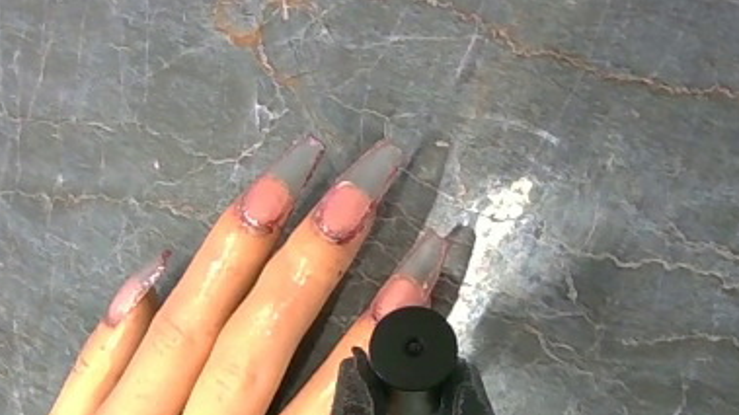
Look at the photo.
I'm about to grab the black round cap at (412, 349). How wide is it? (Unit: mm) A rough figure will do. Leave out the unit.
15
